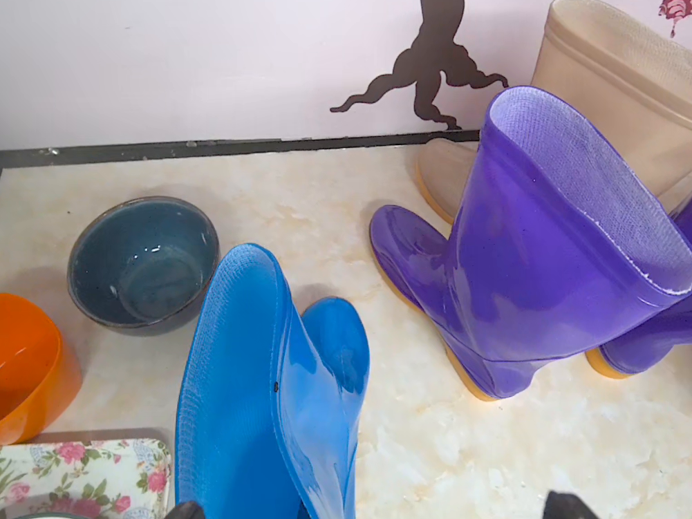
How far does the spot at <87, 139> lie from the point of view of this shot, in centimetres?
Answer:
62.8 centimetres
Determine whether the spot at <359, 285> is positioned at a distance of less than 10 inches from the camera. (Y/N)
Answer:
N
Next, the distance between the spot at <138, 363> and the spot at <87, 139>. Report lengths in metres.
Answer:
0.313 metres
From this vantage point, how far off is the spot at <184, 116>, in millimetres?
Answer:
619 millimetres
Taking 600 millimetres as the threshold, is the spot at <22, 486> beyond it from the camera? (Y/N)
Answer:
N
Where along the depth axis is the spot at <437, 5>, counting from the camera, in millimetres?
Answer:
552 millimetres
